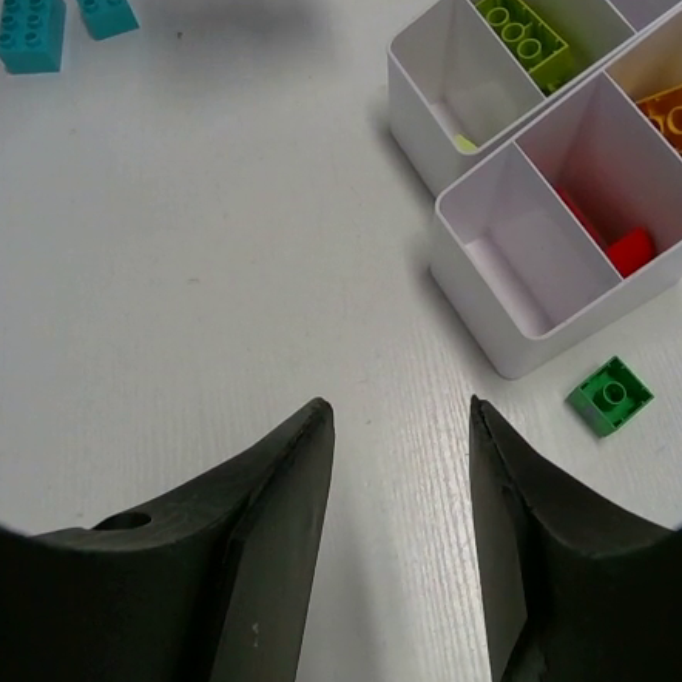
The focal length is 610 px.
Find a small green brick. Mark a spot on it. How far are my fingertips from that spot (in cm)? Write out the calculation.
Where the fingertips would meet: at (400, 414), depth ≈ 14.9 cm
Small green brick: at (608, 398), depth ≈ 33.6 cm
Ahead = object depth - fingertip depth = 33.6 - 14.9 = 18.7 cm
Right of the fingertips ≈ 10.8 cm
Down from the fingertips ≈ 1.2 cm
Distance = sqrt(ahead^2 + right^2 + down^2) = sqrt(18.7^2 + 10.8^2 + 1.2^2) = 21.6 cm
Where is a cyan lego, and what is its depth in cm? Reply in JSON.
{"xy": [105, 10], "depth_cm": 41.6}
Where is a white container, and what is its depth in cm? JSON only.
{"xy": [516, 264], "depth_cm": 36.9}
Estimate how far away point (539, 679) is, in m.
0.07
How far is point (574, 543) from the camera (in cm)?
6.5
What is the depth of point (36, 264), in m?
0.37
